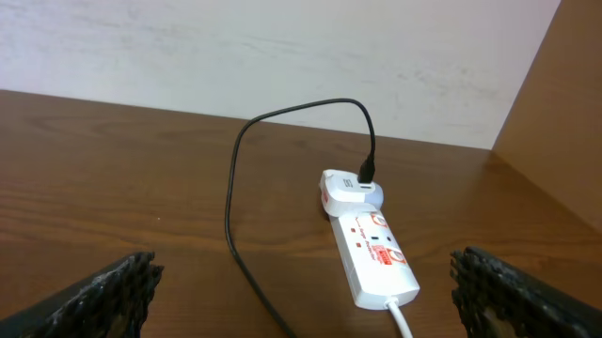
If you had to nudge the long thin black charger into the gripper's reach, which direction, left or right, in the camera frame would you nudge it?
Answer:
left
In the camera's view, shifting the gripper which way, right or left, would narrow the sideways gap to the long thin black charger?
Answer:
right
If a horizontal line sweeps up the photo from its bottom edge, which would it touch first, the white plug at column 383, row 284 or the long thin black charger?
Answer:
the white plug
